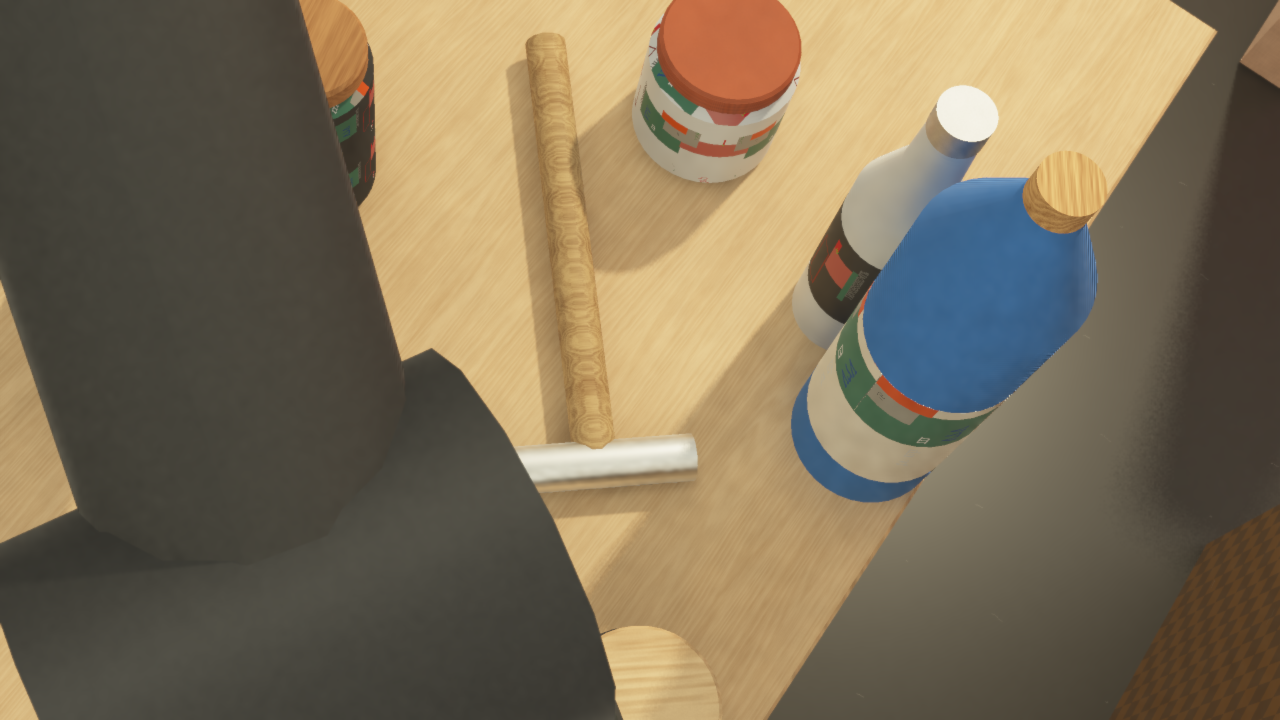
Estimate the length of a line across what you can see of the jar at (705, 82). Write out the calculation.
True span ≈ 8.5 cm
Endpoints: (643, 66), (787, 104)
Span in pixels = √((787 - 643)² + (104 - 66)²) = 149 px
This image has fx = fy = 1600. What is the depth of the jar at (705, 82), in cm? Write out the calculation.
Depth = focal length × true span / span in pixels = 1600 × 8.5 / 149 = 91.3 cm
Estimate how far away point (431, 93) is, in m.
0.977
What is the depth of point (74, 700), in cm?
33.2
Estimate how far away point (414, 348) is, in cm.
91.5
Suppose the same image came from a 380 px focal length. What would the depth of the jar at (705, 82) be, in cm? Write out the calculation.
Depth = focal length × true span / span in pixels = 380 × 8.5 / 149 = 21.7 cm
